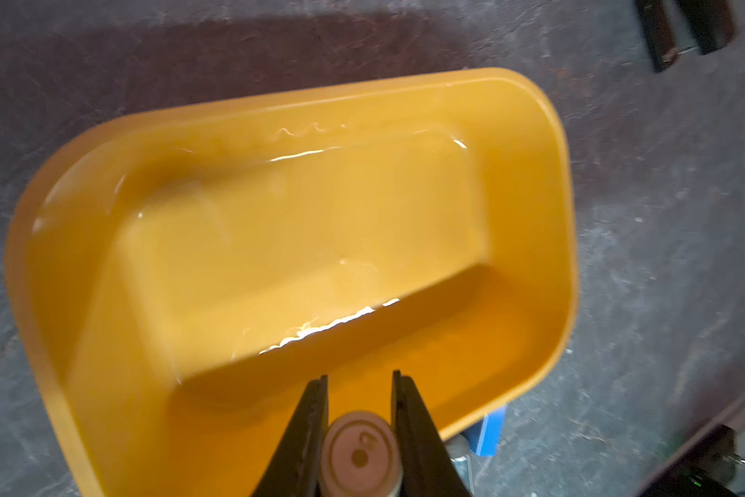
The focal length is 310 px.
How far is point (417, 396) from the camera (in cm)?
8.2
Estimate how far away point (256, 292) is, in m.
0.182
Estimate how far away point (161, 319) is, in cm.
16.5
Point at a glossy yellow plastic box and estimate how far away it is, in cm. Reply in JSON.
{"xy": [244, 245], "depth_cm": 17.7}
